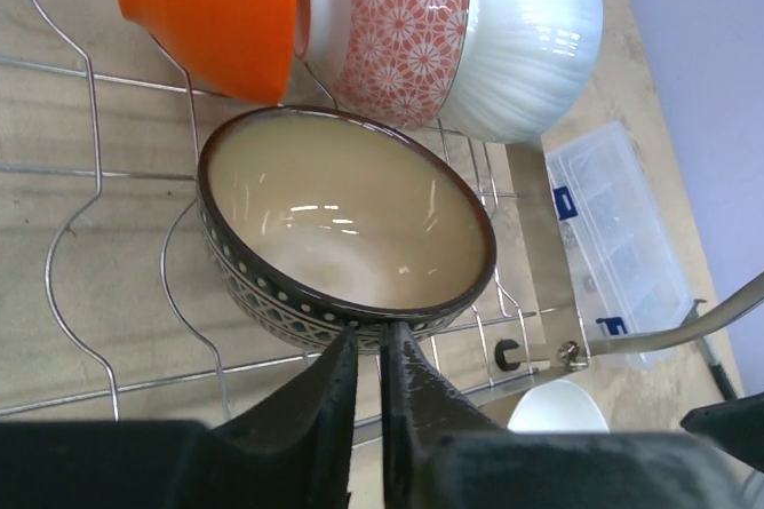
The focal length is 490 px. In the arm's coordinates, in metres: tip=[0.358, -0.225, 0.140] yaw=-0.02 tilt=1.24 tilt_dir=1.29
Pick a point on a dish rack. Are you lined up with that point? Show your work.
Dish rack: at (80, 324)
Going straight down, the gripper lands at: (232, 363)
Offset right in the picture ≈ -0.068 m
Offset up in the picture ≈ 0.013 m
Picture right, in the arm's axes = (cos(yaw), sin(yaw)) = (cos(-0.02), sin(-0.02)) = (1.000, -0.020)
Picture up, in the arm's axes = (-sin(yaw), cos(yaw)) = (0.020, 1.000)
Move = offset right · picture right + offset up · picture up = -0.068 · (1.000, -0.020) + 0.013 · (0.020, 1.000) = (-0.068, 0.014) m
New position = tip + move = (0.358, -0.225) + (-0.068, 0.014) = (0.290, -0.211) m
Length of the move = √((-0.068)² + 0.014²) = 0.069 m
Lined up (within 0.02 m)? 0.069 ≥ 0.02, so no
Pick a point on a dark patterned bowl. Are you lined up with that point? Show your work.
Dark patterned bowl: at (350, 232)
Going straight down, the gripper lands at: (232, 363)
Offset right in the picture ≈ 0.016 m
Offset up in the picture ≈ 0.049 m
Picture right, in the arm's axes = (cos(yaw), sin(yaw)) = (cos(-0.02), sin(-0.02)) = (1.000, -0.020)
Picture up, in the arm's axes = (-sin(yaw), cos(yaw)) = (0.020, 1.000)
Move = offset right · picture right + offset up · picture up = 0.016 · (1.000, -0.020) + 0.049 · (0.020, 1.000) = (0.017, 0.049) m
New position = tip + move = (0.358, -0.225) + (0.017, 0.049) = (0.375, -0.176) m
Length of the move = √(0.017² + 0.049²) = 0.052 m
Lined up (within 0.02 m)? 0.052 ≥ 0.02, so no
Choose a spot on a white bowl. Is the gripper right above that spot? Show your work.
White bowl: at (532, 41)
Going straight down, the gripper lands at: (232, 363)
Offset right in the picture ≈ 0.086 m
Offset up in the picture ≈ 0.151 m
Picture right, in the arm's axes = (cos(yaw), sin(yaw)) = (cos(-0.02), sin(-0.02)) = (1.000, -0.020)
Picture up, in the arm's axes = (-sin(yaw), cos(yaw)) = (0.020, 1.000)
Move = offset right · picture right + offset up · picture up = 0.086 · (1.000, -0.020) + 0.151 · (0.020, 1.000) = (0.089, 0.149) m
New position = tip + move = (0.358, -0.225) + (0.089, 0.149) = (0.447, -0.076) m
Length of the move = √(0.089² + 0.149²) = 0.174 m
Lined up (within 0.02 m)? 0.174 ≥ 0.02, so no
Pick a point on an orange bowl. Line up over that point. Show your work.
Orange bowl: at (215, 13)
Going straight down, the gripper lands at: (232, 363)
Offset right in the picture ≈ -0.054 m
Offset up in the picture ≈ 0.107 m
Picture right, in the arm's axes = (cos(yaw), sin(yaw)) = (cos(-0.02), sin(-0.02)) = (1.000, -0.020)
Picture up, in the arm's axes = (-sin(yaw), cos(yaw)) = (0.020, 1.000)
Move = offset right · picture right + offset up · picture up = -0.054 · (1.000, -0.020) + 0.107 · (0.020, 1.000) = (-0.052, 0.108) m
New position = tip + move = (0.358, -0.225) + (-0.052, 0.108) = (0.306, -0.117) m
Length of the move = √((-0.052)² + 0.108²) = 0.120 m
Lined up already (within 0.02 m)? 0.120 ≥ 0.02, so no
